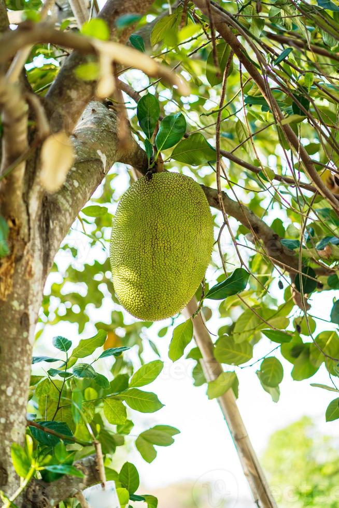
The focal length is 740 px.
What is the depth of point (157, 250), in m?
1.650
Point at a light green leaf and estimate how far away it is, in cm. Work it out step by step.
Pixel: (194, 151)
Edges: (173, 151), (215, 151)
Apparent size = 215 - 173 = 42 px
Actual size ≈ 10.0 cm
Depth = focal length * actual size / apparent size = 740 * 10.0 / 42 = 176.2 cm
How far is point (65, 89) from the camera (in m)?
1.280
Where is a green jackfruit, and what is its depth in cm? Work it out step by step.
Pixel: (160, 244)
Edges: (147, 320), (173, 173)
Apparent size = sqrt((173 - 147)^2 + (320 - 173)^2) = 149 px
Actual size ≈ 34.1 cm
Depth = focal length * actual size / apparent size = 740 * 34.1 / 149 = 169.4 cm
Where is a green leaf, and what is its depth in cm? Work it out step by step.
Pixel: (148, 114)
Edges: (148, 93), (150, 157)
Apparent size = sqrt((150 - 148)^2 + (157 - 93)^2) = 64 px
Actual size ≈ 14.7 cm
Depth = focal length * actual size / apparent size = 740 * 14.7 / 64 = 170.0 cm
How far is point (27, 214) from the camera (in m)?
1.197
